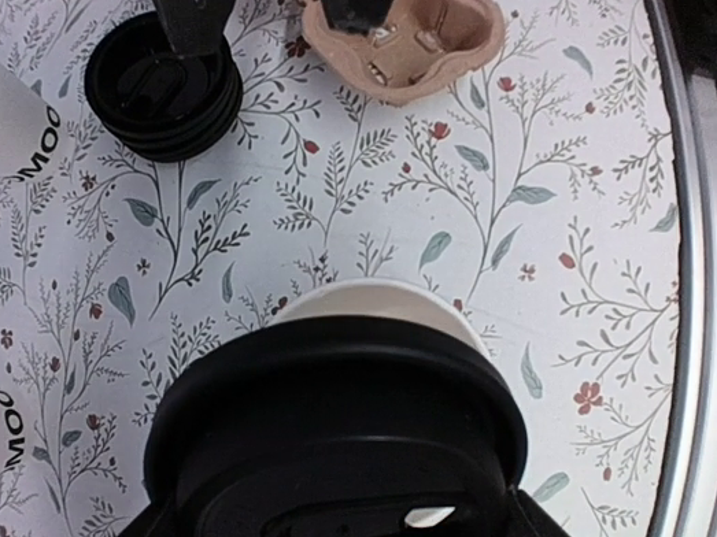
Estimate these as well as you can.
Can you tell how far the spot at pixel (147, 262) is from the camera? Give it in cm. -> That's 28.6 centimeters.
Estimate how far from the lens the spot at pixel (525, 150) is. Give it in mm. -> I'd say 266 millimeters.
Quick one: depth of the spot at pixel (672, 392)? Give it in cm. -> The camera is 23.4 centimeters from the spot at pixel (672, 392).
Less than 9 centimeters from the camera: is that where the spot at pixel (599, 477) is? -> no
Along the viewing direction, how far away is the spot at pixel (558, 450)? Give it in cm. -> 23.6 centimeters.
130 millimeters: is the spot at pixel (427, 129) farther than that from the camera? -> yes
